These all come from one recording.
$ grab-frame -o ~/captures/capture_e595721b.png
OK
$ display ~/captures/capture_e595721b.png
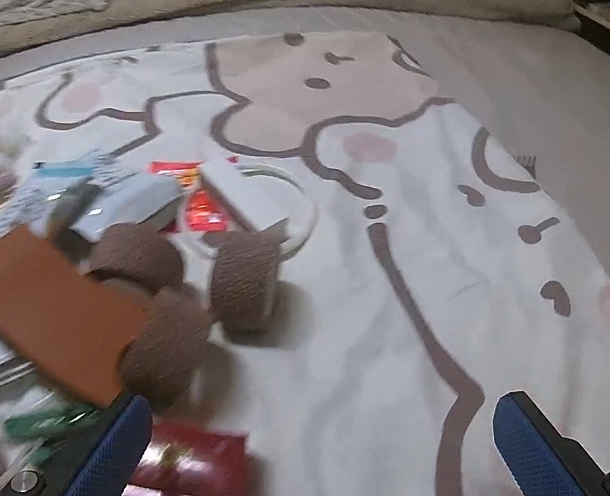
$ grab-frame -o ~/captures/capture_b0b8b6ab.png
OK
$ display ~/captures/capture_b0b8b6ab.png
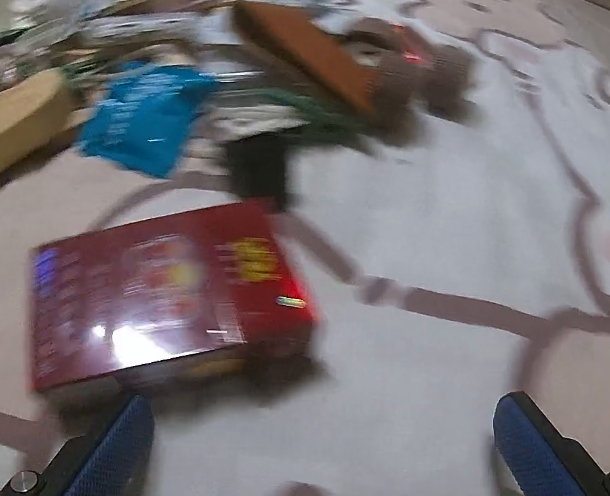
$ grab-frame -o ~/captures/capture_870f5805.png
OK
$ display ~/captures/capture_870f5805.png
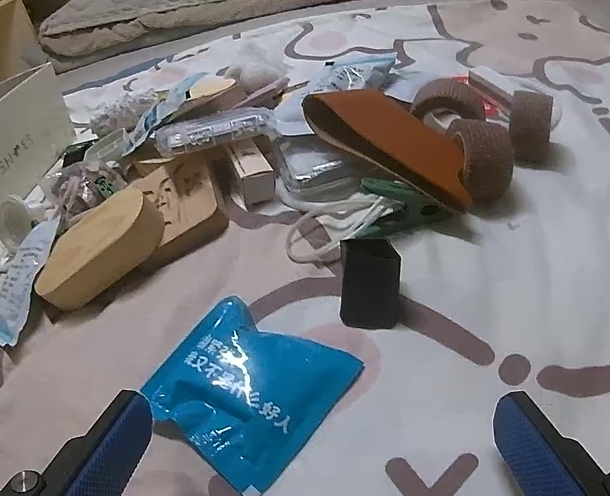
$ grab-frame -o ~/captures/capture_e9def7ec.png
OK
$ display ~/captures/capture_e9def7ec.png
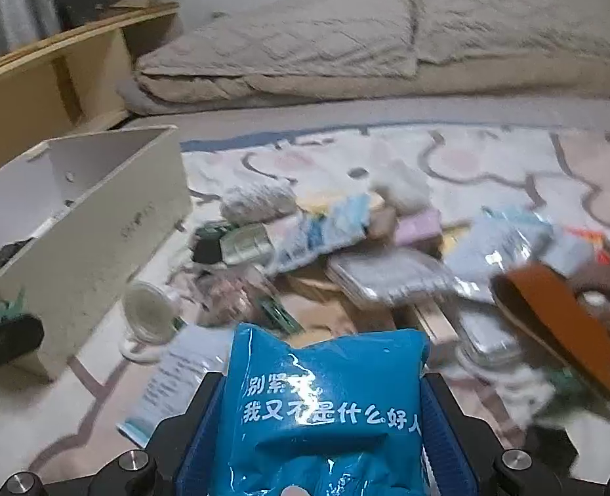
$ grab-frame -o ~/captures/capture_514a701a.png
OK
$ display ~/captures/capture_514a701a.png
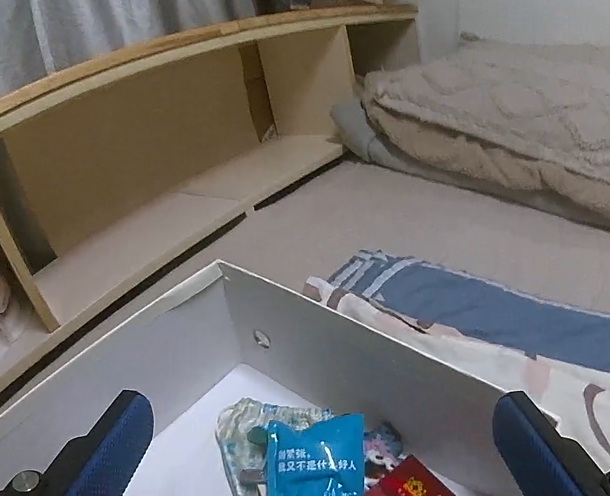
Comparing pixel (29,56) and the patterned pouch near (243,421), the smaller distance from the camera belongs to the patterned pouch near (243,421).
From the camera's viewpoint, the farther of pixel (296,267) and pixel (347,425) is pixel (296,267).
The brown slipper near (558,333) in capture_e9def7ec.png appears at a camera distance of 7.8 inches.
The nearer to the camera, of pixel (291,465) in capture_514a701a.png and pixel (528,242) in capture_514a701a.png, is pixel (291,465) in capture_514a701a.png.
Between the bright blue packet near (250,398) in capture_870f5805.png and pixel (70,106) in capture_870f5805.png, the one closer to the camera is the bright blue packet near (250,398) in capture_870f5805.png.
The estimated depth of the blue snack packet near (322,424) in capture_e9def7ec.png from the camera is 3.7 inches.
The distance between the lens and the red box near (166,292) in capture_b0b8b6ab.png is 4.5 inches.
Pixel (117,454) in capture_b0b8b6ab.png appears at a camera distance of 3.2 inches.
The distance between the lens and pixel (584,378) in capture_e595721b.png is 6.0 inches.
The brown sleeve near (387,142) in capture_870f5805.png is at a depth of 7.8 inches.
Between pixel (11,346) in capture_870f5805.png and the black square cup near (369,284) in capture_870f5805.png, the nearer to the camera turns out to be the black square cup near (369,284) in capture_870f5805.png.
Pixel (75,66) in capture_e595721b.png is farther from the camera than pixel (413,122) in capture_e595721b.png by 1.9 inches.
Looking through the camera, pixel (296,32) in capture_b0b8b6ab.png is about 7.9 inches away.
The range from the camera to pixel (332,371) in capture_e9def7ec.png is 4.3 inches.
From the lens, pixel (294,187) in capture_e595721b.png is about 10.0 inches away.
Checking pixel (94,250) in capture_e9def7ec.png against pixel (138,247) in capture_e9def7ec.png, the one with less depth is pixel (94,250) in capture_e9def7ec.png.
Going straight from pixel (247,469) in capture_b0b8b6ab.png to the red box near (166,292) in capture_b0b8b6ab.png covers 2.2 inches.
